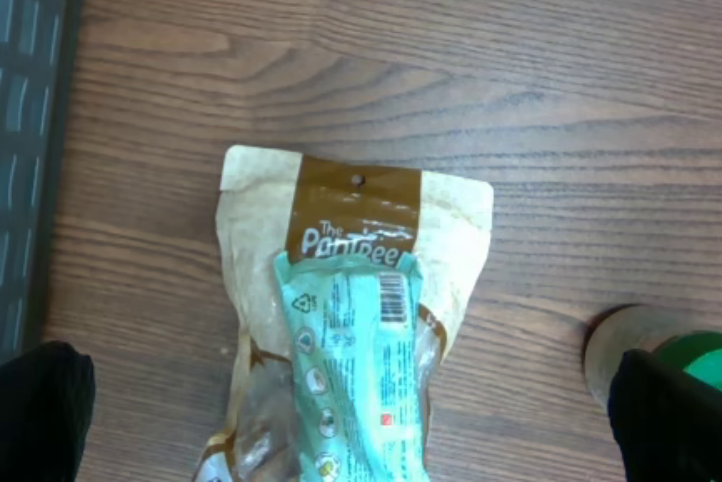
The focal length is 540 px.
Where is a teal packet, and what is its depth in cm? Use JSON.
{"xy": [349, 296], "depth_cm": 26.6}
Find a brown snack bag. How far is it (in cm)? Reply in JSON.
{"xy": [312, 207], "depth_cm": 29.2}
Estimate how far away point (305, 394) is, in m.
0.246
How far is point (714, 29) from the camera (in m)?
0.312
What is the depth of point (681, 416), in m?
0.077
